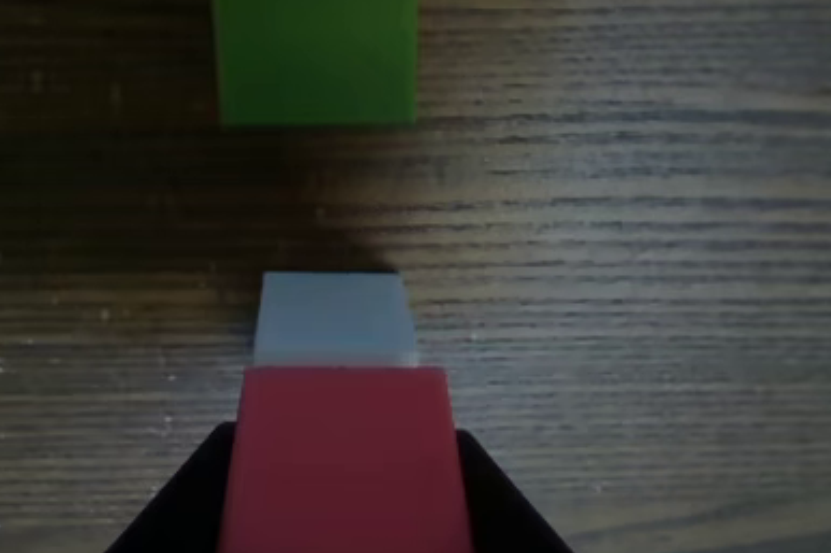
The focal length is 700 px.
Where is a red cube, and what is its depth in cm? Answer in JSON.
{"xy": [347, 483], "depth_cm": 7.8}
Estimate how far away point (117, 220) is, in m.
0.127
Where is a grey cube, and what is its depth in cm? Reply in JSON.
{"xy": [336, 319], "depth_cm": 11.5}
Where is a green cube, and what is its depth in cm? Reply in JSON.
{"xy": [315, 18], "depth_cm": 8.8}
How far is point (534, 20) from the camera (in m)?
0.116
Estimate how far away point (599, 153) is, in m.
0.125
